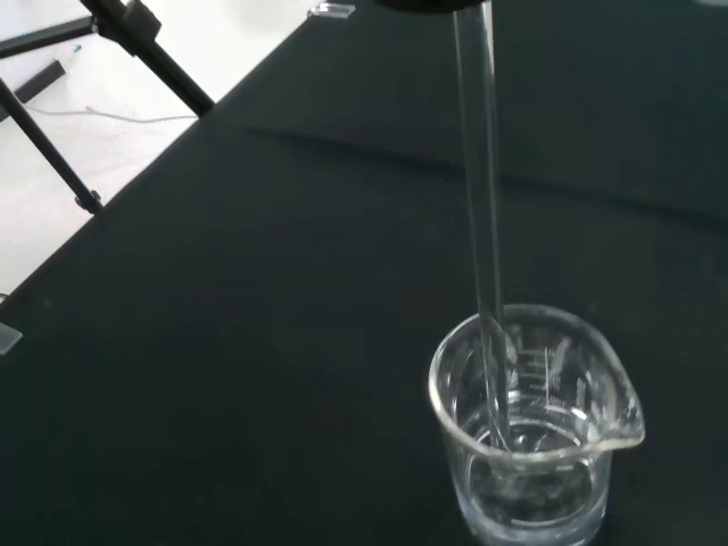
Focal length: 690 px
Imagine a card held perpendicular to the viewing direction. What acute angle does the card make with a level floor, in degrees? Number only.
44
